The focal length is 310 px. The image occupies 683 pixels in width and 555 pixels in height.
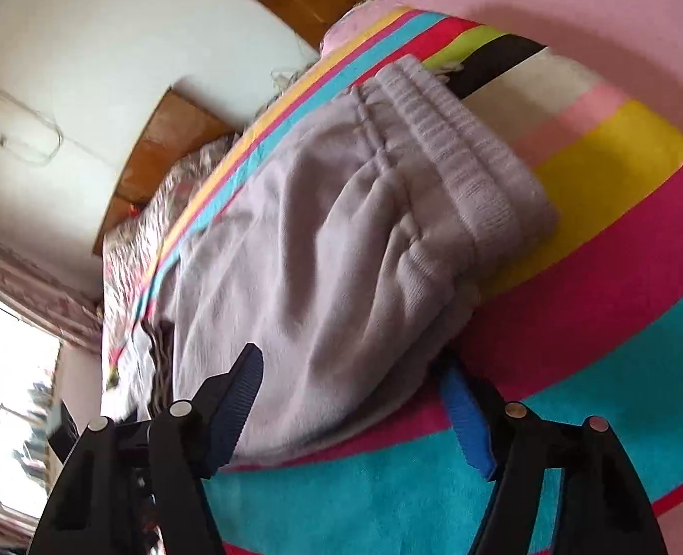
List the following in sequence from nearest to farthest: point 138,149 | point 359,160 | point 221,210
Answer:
point 359,160 → point 221,210 → point 138,149

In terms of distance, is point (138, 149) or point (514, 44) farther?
point (138, 149)

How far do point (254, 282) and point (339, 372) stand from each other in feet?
0.385

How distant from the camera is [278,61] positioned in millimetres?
1208

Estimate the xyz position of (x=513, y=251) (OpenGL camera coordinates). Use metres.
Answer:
(0.066, 0.010, -0.103)

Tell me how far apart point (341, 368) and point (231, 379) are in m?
0.042

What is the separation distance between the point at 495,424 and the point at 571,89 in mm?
171

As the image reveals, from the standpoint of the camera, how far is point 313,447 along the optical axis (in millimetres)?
134

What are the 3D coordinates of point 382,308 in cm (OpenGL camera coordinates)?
(1.4, -1.1, -10.6)

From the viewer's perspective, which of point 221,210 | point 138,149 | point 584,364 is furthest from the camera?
point 138,149

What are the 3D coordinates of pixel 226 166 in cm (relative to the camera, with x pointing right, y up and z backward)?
(-19.5, 18.7, -46.8)

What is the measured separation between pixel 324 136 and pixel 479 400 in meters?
0.160

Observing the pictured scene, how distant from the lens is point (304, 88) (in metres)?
0.375

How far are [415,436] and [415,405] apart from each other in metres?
0.014

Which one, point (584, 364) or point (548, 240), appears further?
point (548, 240)

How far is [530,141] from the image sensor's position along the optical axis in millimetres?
120

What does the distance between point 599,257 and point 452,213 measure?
0.063 m

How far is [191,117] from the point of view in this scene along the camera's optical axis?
1312mm

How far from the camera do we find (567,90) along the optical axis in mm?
109

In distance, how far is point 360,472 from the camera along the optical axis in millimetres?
125

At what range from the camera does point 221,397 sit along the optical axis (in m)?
0.080

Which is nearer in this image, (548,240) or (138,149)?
(548,240)

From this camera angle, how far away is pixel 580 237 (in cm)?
9.3
